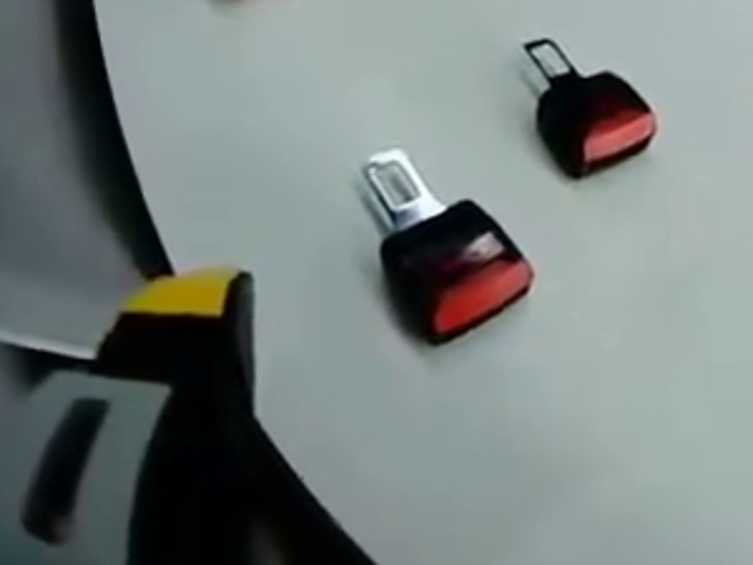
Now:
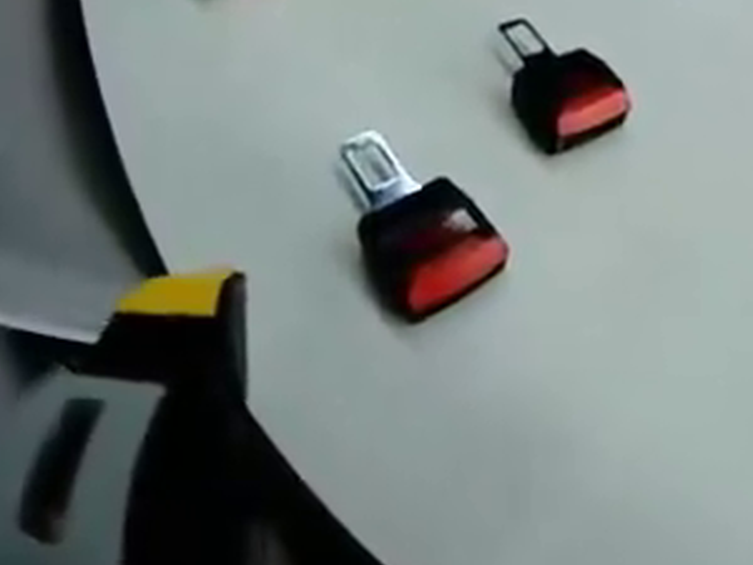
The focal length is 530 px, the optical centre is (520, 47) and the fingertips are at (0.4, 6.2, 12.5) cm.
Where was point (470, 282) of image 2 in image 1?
[495, 305]
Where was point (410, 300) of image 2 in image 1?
[434, 323]
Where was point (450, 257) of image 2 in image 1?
[475, 280]
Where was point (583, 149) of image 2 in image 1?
[608, 173]
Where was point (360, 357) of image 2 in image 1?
[380, 379]
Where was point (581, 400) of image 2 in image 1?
[600, 423]
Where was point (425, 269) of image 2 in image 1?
[449, 292]
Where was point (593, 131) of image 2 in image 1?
[619, 155]
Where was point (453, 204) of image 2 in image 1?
[479, 227]
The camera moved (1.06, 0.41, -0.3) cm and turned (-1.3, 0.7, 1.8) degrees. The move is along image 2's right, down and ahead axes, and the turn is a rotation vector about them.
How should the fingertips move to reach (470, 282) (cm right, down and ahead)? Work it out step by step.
Match in image 1: (495, 305)
Lens distortion: too large to triangulate
Depth ≈ 19.7 cm
Right of the camera ≈ -2.0 cm
Down from the camera ≈ 9.4 cm
Offset = (right, down, depth) - fingertips = (-2.0, 9.4, 19.7) - (0.4, 6.2, 12.5) = (-2.4, 3.2, 7.2) cm
Between the fingers? no
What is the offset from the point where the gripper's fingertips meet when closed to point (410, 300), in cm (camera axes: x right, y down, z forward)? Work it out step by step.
Match in image 1: (434, 323)
Lens distortion: too large to triangulate
Depth ≈ 18.4 cm
Right of the camera ≈ -4.2 cm
Down from the camera ≈ 9.7 cm
Offset = (right, down, depth) - fingertips = (-4.2, 9.7, 18.4) - (0.4, 6.2, 12.5) = (-4.6, 3.5, 5.9) cm
Between the fingers? no
